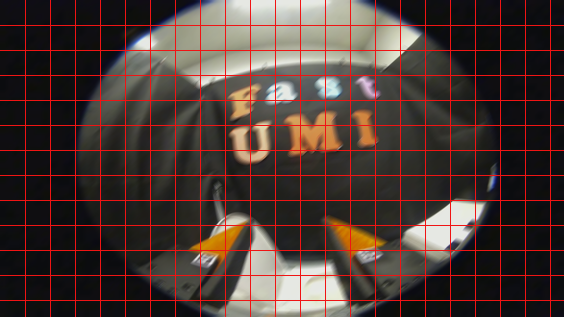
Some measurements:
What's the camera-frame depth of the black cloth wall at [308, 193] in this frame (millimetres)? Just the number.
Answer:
1000
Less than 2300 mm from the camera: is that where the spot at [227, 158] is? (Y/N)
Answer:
Y
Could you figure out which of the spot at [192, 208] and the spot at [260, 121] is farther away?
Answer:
spot at [260, 121]
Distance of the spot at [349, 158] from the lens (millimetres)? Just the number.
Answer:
975
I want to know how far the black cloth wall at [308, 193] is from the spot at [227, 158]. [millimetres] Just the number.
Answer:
720
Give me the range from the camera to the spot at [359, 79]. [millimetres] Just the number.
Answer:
1001
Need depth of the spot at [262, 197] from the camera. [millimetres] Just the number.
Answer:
1062
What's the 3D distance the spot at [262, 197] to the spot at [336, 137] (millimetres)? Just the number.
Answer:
760
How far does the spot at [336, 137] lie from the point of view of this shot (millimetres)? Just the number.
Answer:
990
